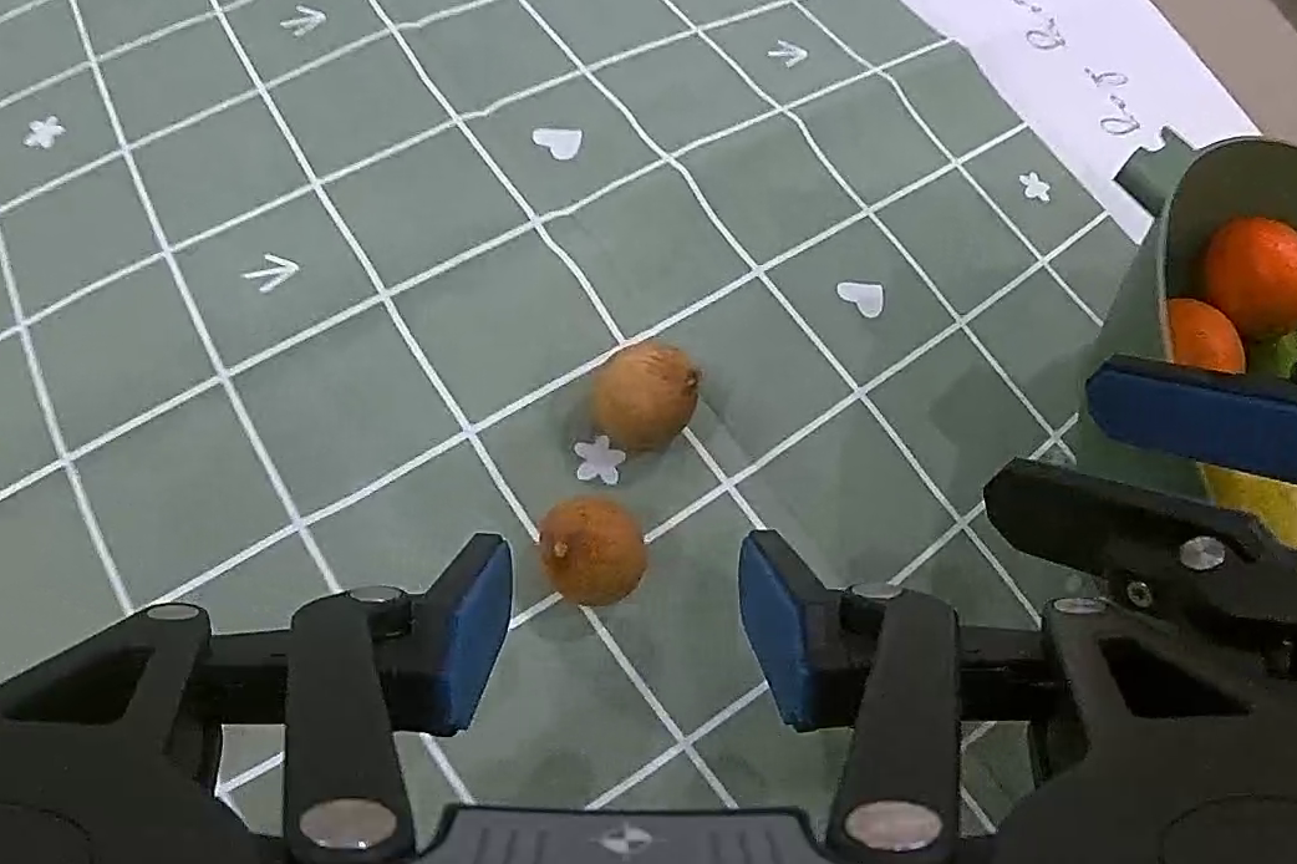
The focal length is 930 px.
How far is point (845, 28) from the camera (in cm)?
34.3
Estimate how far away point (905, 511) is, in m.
0.243
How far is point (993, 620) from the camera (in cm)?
23.1
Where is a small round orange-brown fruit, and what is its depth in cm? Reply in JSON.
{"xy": [588, 538], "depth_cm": 20.6}
